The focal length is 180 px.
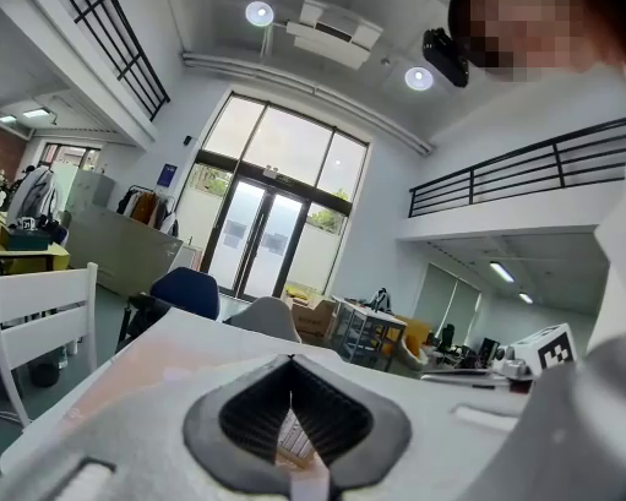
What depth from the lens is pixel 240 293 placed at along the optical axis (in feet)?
11.638

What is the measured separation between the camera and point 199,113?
303.1 centimetres

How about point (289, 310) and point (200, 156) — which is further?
point (200, 156)

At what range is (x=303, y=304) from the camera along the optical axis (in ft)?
10.014

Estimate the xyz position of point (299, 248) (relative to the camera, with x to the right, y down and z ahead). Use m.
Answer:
(-0.283, -0.055, 3.911)

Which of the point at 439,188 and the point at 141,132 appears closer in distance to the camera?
the point at 141,132

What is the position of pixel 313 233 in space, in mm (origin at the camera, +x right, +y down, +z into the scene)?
(3, -373, 3998)

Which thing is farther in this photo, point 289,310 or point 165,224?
point 165,224

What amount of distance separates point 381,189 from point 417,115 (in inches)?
94.93

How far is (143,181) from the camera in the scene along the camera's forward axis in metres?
2.708

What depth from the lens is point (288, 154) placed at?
3.889 m

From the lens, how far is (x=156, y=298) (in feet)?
2.628

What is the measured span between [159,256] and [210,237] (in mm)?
1406

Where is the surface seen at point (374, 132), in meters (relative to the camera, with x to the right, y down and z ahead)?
(1.534, -2.881, 4.134)

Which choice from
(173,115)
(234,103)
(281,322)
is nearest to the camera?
(281,322)

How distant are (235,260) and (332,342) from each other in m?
2.430

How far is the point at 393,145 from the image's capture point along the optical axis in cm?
431.2

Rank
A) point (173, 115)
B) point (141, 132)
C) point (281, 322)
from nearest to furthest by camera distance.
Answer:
point (281, 322) → point (141, 132) → point (173, 115)

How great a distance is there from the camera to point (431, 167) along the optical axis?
13.237 feet

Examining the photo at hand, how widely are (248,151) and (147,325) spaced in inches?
155.17

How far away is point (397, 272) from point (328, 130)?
3.772m

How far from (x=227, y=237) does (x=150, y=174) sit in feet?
6.788

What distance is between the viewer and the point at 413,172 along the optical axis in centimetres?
443.1
